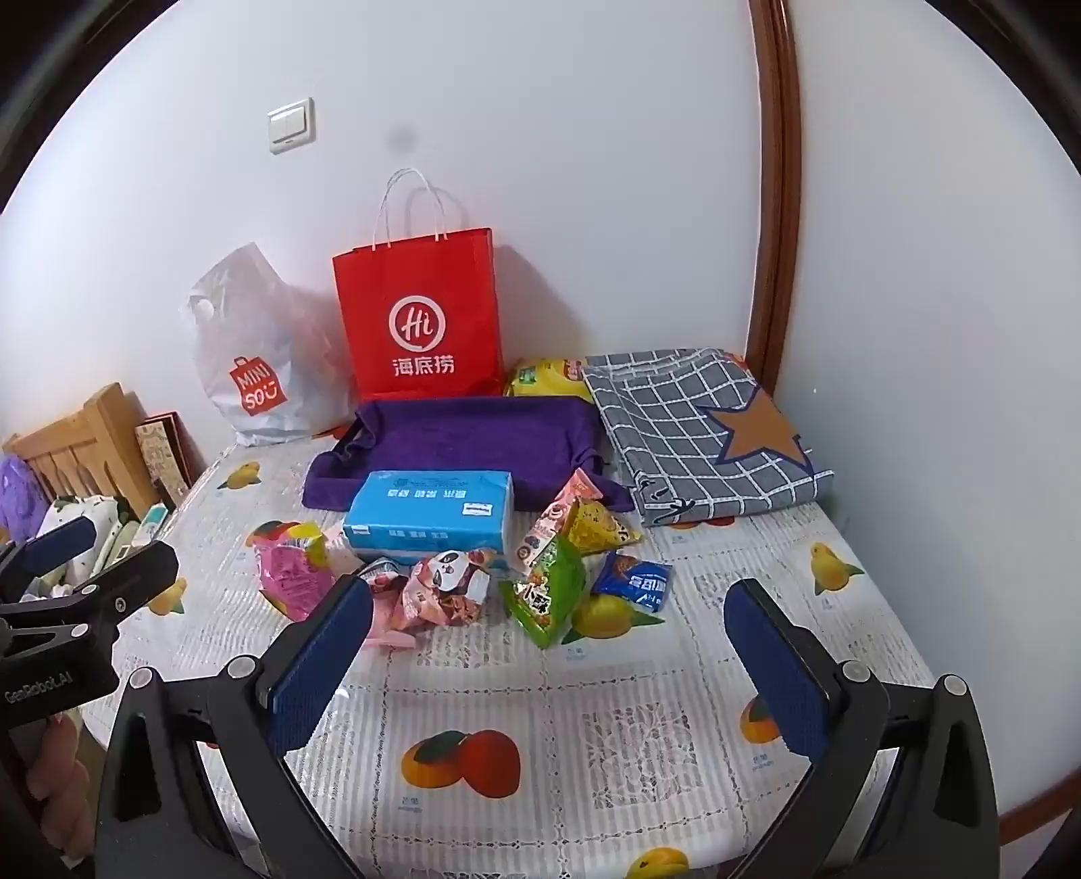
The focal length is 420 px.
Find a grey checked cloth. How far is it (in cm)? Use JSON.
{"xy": [655, 398], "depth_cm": 59.5}
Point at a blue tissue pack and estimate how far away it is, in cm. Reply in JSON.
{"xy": [407, 517], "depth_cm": 35.8}
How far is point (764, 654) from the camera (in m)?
0.082
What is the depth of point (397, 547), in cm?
36.3
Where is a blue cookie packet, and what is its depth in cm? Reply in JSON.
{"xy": [640, 581], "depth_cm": 34.6}
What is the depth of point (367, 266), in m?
0.488
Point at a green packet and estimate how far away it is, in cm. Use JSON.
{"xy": [542, 599], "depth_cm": 31.5}
